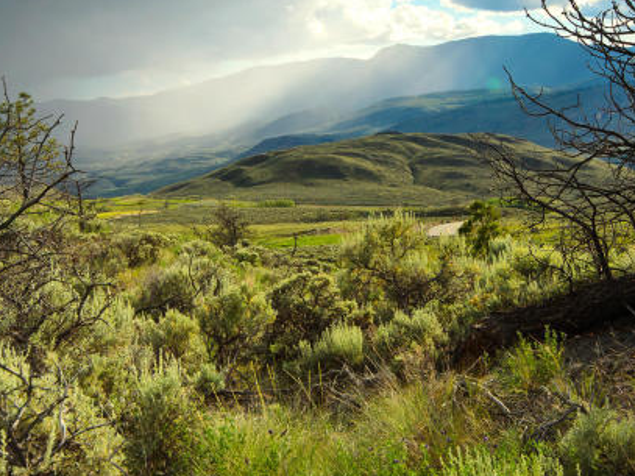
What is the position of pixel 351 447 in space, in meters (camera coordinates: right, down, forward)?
(0.29, 1.68, 4.05)

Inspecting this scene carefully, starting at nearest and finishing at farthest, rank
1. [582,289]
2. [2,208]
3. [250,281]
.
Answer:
[582,289], [2,208], [250,281]

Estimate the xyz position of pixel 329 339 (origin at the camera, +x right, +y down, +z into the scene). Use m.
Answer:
(0.21, 1.58, 7.80)

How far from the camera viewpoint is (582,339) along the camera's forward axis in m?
5.76

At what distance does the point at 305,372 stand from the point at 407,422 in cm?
358

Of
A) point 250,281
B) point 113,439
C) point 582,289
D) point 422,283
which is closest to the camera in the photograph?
point 113,439

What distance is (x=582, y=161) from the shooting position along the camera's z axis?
17.6 ft

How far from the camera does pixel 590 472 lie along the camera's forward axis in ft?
10.4

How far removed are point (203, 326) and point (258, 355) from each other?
1.09 meters

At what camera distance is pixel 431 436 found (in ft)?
13.3

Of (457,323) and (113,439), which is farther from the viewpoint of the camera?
(457,323)

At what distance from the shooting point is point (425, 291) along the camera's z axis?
9.93 meters

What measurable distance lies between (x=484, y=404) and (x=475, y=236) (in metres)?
11.7

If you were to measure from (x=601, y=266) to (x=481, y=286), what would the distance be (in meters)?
2.93

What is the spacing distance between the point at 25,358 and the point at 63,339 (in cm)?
115

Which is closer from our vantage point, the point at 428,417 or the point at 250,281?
the point at 428,417

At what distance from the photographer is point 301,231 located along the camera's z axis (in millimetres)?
67885

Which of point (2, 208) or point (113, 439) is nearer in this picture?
point (113, 439)

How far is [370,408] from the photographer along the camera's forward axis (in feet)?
15.6

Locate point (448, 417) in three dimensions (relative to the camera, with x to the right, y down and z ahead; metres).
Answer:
(1.14, 1.54, 4.29)

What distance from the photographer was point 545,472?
3.19 m

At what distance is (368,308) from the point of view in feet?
30.1

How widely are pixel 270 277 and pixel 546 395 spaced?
12200mm
